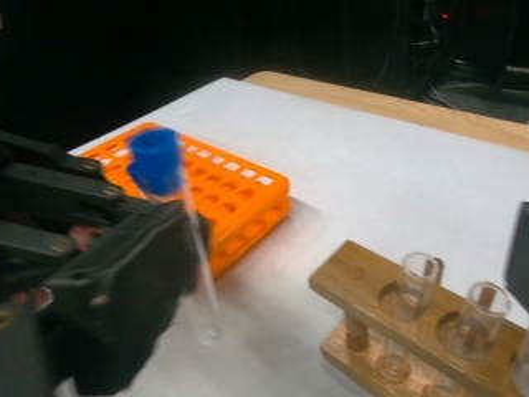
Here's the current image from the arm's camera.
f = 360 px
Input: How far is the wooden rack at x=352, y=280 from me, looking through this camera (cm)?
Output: 18.2 cm.
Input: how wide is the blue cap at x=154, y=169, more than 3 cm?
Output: No.
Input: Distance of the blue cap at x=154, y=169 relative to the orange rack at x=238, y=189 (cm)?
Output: 20.3 cm.
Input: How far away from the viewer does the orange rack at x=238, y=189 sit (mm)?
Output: 317 mm.
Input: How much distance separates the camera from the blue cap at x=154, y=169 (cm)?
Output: 11.5 cm.
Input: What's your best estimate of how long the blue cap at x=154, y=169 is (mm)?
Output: 21 mm.
